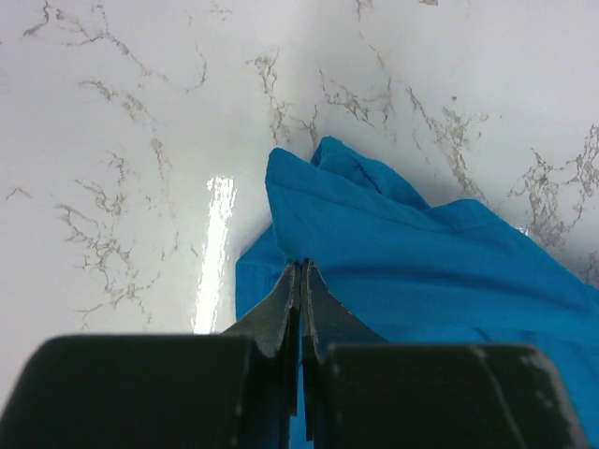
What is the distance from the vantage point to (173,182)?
9.43 inches

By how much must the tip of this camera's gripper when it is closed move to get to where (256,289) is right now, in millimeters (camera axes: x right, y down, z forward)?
(-31, 25, 105)

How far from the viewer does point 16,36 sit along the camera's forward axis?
0.705 ft

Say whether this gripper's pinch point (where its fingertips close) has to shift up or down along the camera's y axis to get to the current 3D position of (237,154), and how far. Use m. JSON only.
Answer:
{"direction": "up", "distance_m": 0.065}

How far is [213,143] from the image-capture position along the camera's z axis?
0.776 feet

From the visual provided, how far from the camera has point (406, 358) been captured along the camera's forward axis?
34mm

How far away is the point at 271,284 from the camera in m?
0.254

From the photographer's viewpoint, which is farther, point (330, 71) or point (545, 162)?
point (545, 162)

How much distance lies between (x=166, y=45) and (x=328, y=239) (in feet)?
0.507

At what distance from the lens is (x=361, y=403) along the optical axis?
3.1 cm

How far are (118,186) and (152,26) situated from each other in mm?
101

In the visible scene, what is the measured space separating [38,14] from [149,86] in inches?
2.82

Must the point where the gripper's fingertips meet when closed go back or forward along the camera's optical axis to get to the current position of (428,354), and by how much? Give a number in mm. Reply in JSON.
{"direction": "back", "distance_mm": 115}

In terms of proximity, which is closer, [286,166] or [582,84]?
[286,166]

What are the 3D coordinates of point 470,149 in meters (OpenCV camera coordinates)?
(0.114, -0.053, 0.252)

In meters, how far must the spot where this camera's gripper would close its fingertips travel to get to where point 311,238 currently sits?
0.058

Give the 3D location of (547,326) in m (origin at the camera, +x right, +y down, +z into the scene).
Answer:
(0.177, 0.074, 0.265)

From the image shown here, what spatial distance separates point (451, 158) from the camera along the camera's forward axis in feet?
0.826

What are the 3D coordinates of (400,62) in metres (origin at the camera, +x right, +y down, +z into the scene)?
(0.062, -0.106, 0.236)

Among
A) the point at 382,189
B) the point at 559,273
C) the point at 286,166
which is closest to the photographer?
the point at 286,166

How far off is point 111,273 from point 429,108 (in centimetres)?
24.2

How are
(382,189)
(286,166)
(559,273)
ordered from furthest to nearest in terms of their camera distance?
(559,273) → (382,189) → (286,166)

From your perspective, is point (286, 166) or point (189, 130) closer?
point (286, 166)

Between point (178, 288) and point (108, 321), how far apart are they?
0.055 metres

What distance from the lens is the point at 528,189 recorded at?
26.1 centimetres

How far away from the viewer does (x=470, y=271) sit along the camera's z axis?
0.242 meters

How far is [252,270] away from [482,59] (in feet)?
0.684
